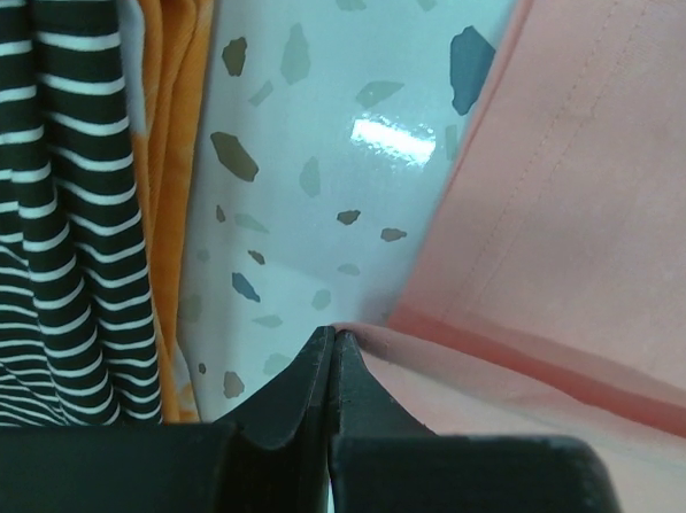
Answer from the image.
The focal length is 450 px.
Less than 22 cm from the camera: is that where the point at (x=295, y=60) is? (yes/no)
Yes.
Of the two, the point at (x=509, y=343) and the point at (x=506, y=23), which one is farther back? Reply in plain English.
Checking the point at (x=509, y=343) against the point at (x=506, y=23), the farther from the camera turns out to be the point at (x=509, y=343).
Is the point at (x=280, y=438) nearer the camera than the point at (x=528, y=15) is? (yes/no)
Yes.
